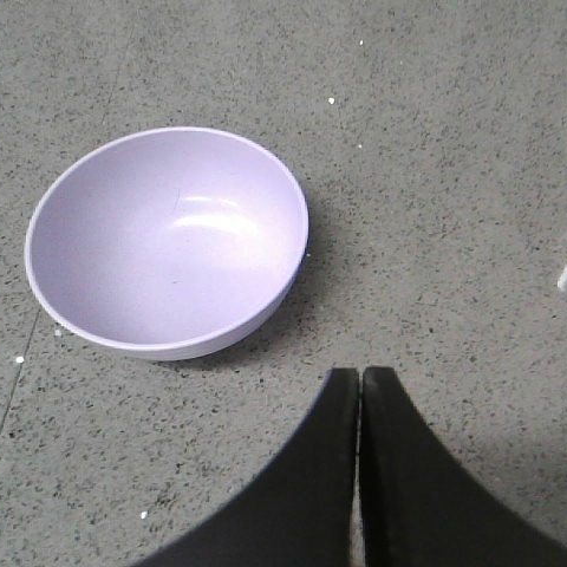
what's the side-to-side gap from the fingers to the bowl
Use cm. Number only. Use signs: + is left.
+11.1
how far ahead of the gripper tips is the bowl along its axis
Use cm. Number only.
22.2
